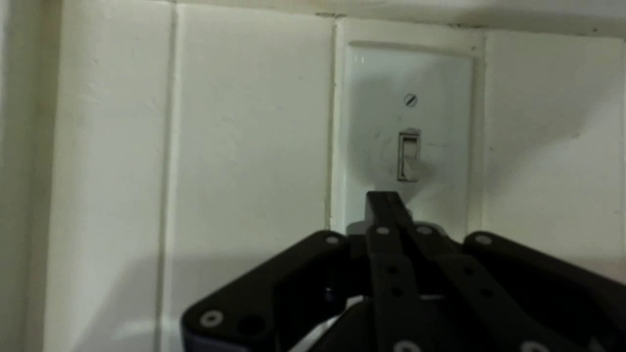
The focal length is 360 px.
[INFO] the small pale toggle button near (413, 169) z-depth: 7 inches.
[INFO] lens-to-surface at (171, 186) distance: 7 inches.
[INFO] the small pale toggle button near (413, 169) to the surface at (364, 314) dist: 4 inches.
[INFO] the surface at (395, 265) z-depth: 4 inches.
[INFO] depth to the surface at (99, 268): 7 inches.
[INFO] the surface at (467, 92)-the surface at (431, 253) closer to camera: The surface at (431, 253).
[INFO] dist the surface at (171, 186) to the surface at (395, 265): 5 inches.
